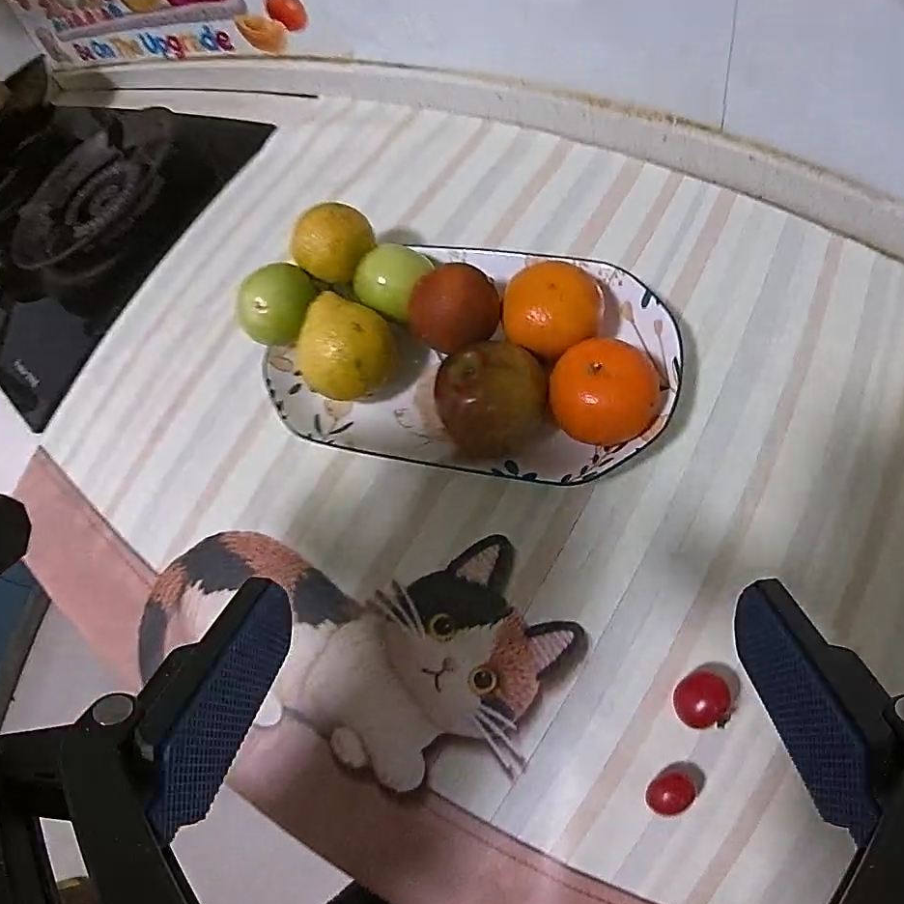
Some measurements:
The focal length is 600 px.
Would shifting the yellow fruit located at (x=346, y=351) to the right, in the camera's view, reduce its clearance from the brownish fruit located at (x=491, y=389)?
yes

In a left-right mirrored copy of the photo, which side of the yellow fruit located at (x=346, y=351) is the brownish fruit located at (x=491, y=389) on, right or left?
left

